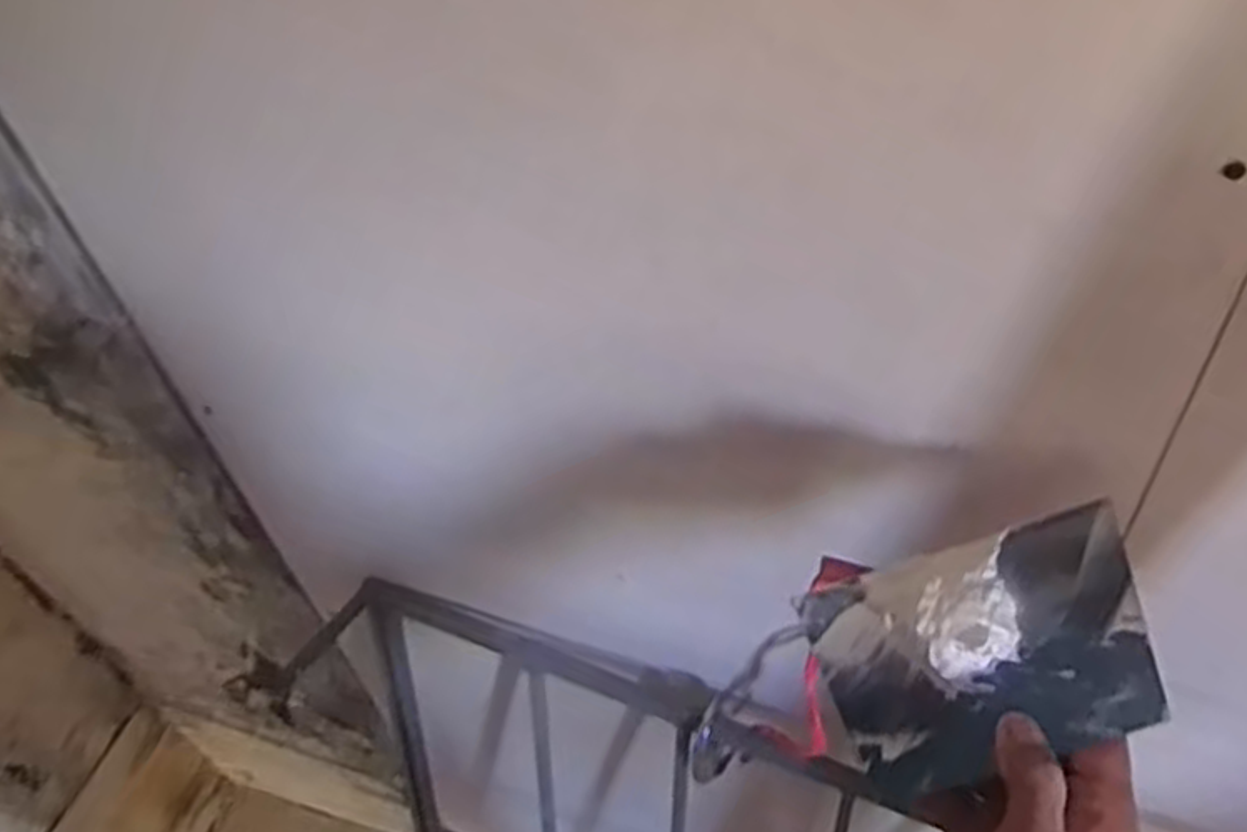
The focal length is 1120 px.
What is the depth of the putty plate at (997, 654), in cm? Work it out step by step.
Edge pixels: (832, 704), (1142, 609)
Actual size ≈ 13.7 cm
Apparent size = √((1142 - 832)² + (704 - 609)²) = 324 px
Depth = focal length · actual size / apparent size = 1120 · 13.7 / 324 = 47.4 cm
